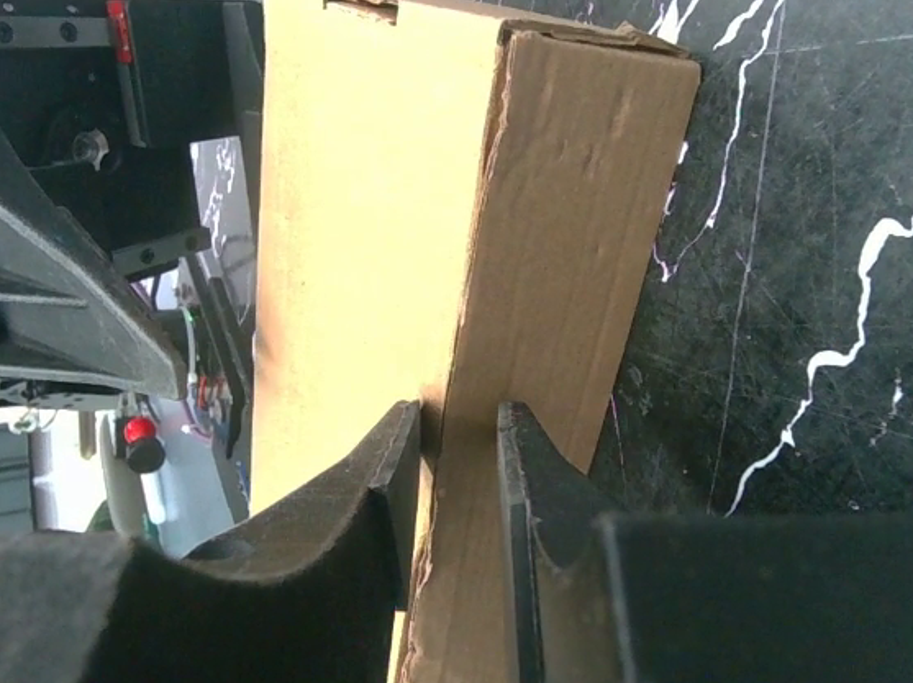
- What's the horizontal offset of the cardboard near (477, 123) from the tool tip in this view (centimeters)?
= right 0.5
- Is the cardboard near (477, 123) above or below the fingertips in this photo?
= above
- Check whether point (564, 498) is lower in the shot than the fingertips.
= yep
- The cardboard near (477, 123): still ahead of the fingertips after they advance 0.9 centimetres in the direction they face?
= yep
